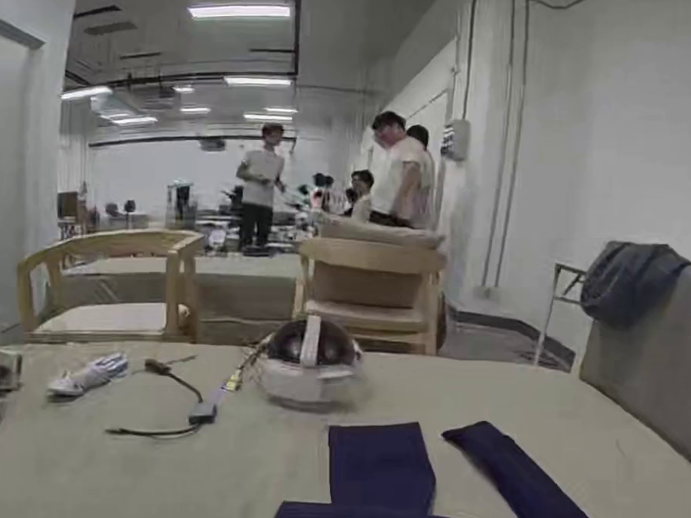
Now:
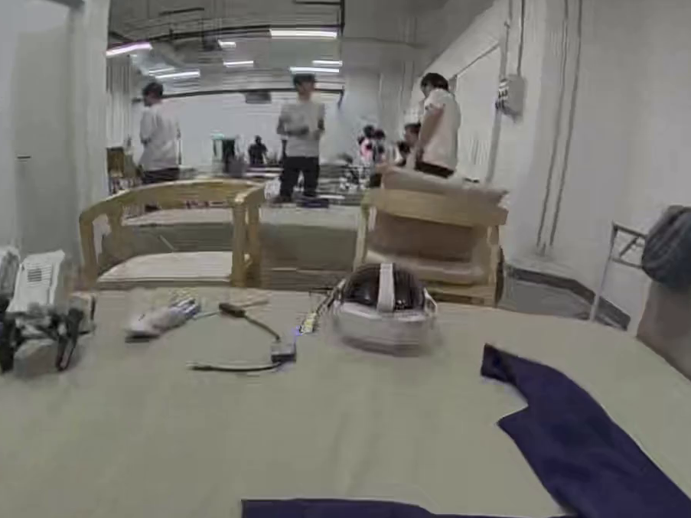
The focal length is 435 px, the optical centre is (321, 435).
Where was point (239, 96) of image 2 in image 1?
[195, 142]
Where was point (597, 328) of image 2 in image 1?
[537, 371]
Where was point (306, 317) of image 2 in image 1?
[230, 374]
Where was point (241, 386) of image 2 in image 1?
[156, 450]
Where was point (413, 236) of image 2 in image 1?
[352, 284]
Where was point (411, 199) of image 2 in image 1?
[348, 247]
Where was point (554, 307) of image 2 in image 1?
[498, 349]
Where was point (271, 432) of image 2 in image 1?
[180, 501]
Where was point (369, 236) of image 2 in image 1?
[307, 285]
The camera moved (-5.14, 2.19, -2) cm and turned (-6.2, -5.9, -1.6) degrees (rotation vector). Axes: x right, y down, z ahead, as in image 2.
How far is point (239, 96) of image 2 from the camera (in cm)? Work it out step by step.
Match in image 1: (195, 142)
Lens distortion: too large to triangulate
Depth ≈ 544.8 cm
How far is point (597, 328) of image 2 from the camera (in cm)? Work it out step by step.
Match in image 1: (537, 371)
Lens distortion: too large to triangulate
Depth ≈ 100.1 cm
